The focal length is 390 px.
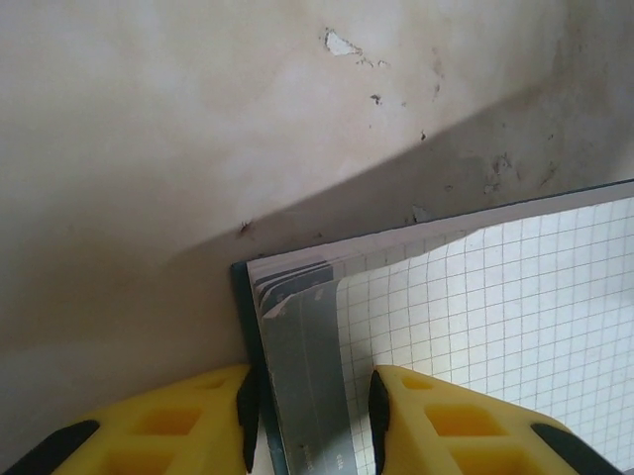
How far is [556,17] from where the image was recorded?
0.151m

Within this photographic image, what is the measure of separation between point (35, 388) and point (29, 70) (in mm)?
54

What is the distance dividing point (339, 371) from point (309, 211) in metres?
0.039

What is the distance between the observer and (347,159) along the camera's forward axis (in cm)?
10.1

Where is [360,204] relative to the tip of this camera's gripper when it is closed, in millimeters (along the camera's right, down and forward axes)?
(13, -44, 12)

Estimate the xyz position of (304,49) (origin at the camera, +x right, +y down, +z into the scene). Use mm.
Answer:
(-1, -44, 90)

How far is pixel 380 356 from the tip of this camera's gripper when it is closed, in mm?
18

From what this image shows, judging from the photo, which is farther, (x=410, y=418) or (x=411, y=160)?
(x=411, y=160)

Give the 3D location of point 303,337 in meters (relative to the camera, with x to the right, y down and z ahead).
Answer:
(-0.001, 0.021, 0.085)

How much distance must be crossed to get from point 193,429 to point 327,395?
37mm

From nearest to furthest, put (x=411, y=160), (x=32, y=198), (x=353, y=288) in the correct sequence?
(x=32, y=198) → (x=353, y=288) → (x=411, y=160)

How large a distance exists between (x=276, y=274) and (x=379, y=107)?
0.181ft

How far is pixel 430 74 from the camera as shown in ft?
0.376

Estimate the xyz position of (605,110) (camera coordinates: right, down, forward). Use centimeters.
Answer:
(14.4, -6.4, 18.8)

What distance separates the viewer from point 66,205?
0.221 feet

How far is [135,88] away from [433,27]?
0.087 meters

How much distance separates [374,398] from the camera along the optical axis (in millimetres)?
86

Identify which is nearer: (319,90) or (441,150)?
(319,90)

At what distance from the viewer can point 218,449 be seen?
0.199 feet

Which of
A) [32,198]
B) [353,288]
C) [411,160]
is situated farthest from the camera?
[411,160]

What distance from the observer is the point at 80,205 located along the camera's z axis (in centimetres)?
6.9

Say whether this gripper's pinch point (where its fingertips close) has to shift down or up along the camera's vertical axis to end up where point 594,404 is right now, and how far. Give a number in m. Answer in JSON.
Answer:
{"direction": "down", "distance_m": 0.021}

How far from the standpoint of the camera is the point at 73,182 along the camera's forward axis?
67 mm

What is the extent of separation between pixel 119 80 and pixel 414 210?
0.085 meters

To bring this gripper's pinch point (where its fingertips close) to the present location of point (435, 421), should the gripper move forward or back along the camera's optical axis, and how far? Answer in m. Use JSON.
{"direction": "back", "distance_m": 0.022}

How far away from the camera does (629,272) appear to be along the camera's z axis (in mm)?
118

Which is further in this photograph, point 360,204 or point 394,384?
point 360,204
